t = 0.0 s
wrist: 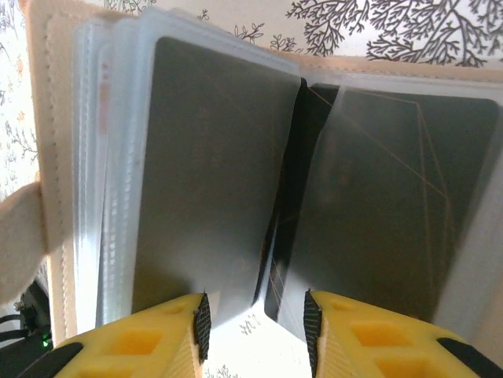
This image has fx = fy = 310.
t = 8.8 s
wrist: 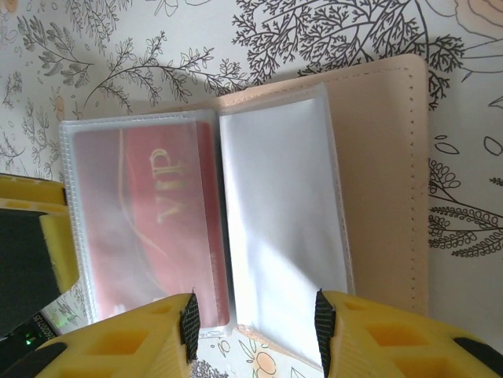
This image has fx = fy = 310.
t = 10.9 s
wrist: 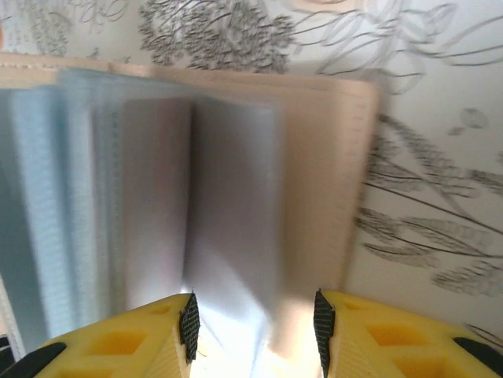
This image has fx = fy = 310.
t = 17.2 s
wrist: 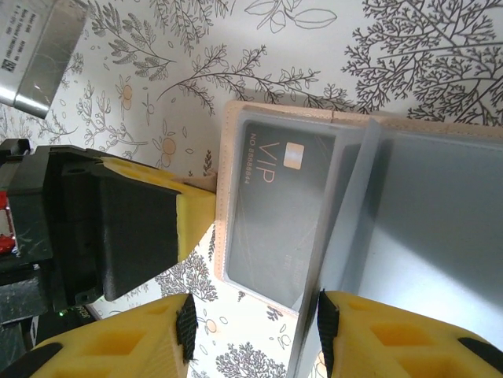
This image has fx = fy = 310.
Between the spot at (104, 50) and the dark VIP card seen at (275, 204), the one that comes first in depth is the dark VIP card seen at (275, 204).
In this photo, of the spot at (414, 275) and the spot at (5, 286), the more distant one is the spot at (414, 275).
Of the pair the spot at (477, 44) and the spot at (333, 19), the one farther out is the spot at (333, 19).
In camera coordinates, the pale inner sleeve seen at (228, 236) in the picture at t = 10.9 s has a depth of 105 mm.
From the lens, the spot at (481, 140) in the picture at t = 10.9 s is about 64 mm away.
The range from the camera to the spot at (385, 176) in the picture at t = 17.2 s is 122 mm.
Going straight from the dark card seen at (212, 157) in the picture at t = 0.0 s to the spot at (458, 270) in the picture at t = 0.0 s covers 75 mm.
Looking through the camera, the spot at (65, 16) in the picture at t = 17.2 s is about 104 mm away.
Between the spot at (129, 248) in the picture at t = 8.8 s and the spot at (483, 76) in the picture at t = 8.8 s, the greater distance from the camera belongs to the spot at (129, 248) in the picture at t = 8.8 s.
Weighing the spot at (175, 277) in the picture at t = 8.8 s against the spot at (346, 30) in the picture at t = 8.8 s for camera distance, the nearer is the spot at (346, 30) in the picture at t = 8.8 s.
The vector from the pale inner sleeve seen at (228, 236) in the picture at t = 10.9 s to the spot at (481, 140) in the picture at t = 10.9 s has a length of 75 mm.
